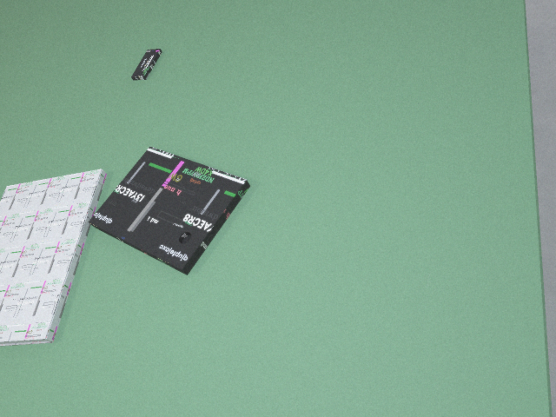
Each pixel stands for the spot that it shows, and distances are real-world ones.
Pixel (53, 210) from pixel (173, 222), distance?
18.2 cm.
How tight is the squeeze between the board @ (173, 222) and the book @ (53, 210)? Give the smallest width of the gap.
0.6 cm.
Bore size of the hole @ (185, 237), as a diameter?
1.4 cm.
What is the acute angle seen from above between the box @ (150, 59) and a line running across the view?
72 deg.
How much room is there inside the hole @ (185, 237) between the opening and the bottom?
0.7 cm.
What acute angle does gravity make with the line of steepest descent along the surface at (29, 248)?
90 deg.
